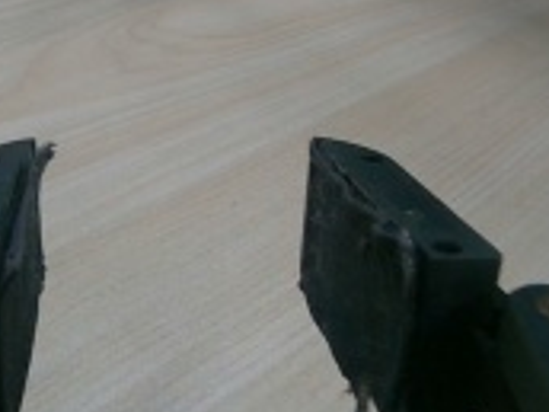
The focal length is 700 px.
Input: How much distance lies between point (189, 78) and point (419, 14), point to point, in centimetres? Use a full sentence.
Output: The straight-line distance between point (189, 78) and point (419, 14) is 13.1 centimetres.
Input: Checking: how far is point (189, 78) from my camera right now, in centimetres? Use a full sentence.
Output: From the viewpoint of this photo, point (189, 78) is 23.2 centimetres away.
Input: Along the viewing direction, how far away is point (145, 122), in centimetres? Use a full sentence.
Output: The depth of point (145, 122) is 20.7 centimetres.
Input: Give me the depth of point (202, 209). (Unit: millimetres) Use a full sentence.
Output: Point (202, 209) has a depth from the camera of 187 millimetres.
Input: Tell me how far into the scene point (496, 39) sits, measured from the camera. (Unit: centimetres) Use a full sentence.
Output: Point (496, 39) is at a depth of 31.8 centimetres.
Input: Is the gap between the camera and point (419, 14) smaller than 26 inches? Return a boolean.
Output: true
